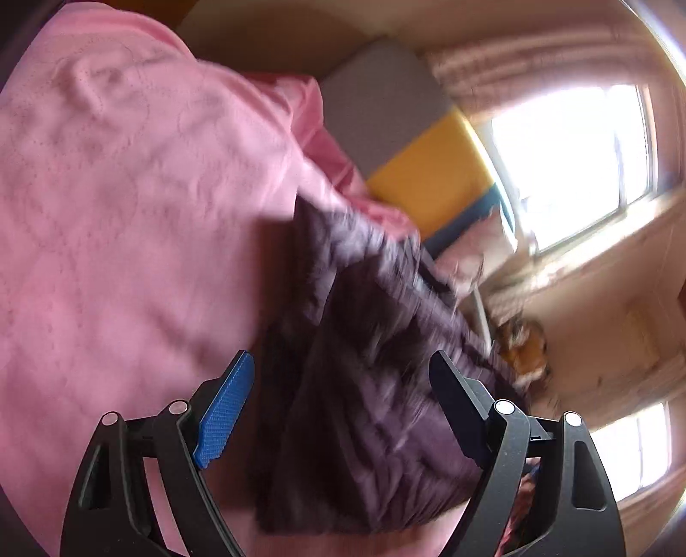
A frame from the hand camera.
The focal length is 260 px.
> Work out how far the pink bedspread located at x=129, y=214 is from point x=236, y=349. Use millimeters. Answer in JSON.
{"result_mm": 128}
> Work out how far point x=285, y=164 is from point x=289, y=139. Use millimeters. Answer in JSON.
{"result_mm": 93}
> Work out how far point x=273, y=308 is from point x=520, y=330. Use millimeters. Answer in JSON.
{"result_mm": 2605}
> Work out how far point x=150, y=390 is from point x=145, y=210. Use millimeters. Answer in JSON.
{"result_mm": 128}
